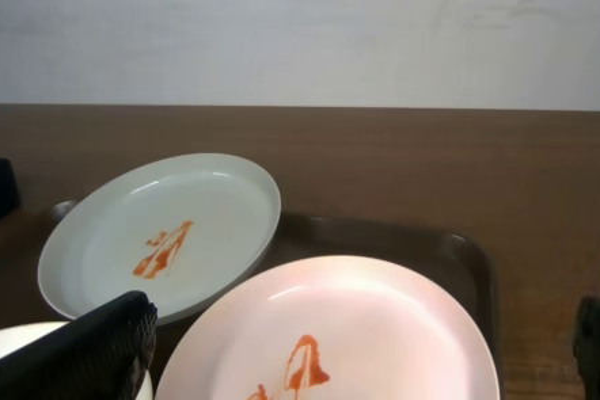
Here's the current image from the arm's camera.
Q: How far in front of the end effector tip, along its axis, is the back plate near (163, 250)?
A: 22.3 centimeters.
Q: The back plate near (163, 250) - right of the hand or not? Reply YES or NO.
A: NO.
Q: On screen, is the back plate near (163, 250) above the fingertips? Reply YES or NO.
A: YES.
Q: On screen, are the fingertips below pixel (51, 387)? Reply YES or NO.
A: NO.
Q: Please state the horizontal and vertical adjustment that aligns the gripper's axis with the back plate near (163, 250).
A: 16.4 centimeters to the left, 15.1 centimeters down.
